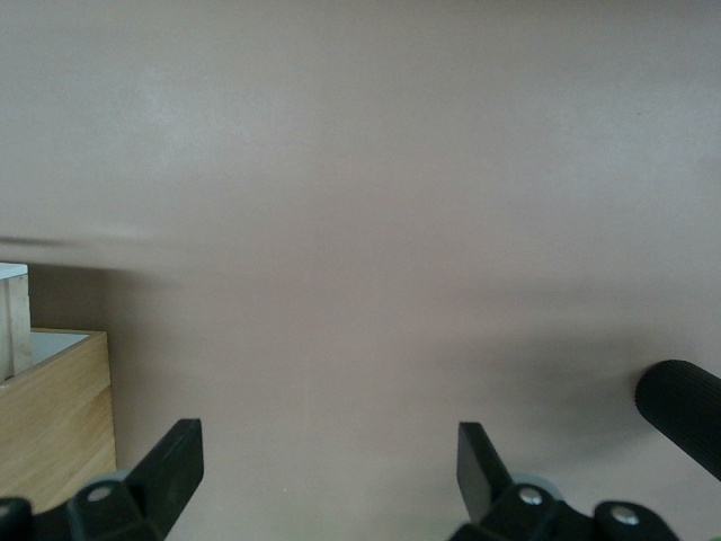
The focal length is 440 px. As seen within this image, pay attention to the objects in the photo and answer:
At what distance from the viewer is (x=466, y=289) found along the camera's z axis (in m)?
0.551

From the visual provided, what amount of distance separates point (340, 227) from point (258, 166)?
0.121 m

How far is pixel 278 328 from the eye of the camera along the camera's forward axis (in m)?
0.563

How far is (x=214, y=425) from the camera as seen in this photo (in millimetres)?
594

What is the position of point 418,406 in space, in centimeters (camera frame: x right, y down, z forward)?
(7.4, 18.0, 58.7)

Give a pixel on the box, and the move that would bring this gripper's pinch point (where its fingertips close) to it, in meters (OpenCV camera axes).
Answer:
(56, 418), offset (-0.327, 0.102, 0.311)

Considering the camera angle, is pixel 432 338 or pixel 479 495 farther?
pixel 432 338

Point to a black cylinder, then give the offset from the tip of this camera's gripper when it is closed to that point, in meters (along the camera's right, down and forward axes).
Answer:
(682, 411), offset (0.375, 0.100, 0.329)

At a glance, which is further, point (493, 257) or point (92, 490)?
point (493, 257)

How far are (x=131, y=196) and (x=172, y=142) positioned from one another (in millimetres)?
86

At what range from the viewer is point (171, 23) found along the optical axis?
1.614 ft

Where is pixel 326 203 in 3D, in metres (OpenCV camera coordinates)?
(-0.045, -0.083, 0.526)

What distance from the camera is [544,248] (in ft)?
1.767

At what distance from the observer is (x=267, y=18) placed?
48.5 centimetres

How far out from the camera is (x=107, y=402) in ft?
1.884

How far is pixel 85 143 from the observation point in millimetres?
520

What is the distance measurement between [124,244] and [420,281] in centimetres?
37.4

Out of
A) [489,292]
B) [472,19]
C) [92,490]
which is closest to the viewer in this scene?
[92,490]

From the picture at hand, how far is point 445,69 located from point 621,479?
1.983 ft
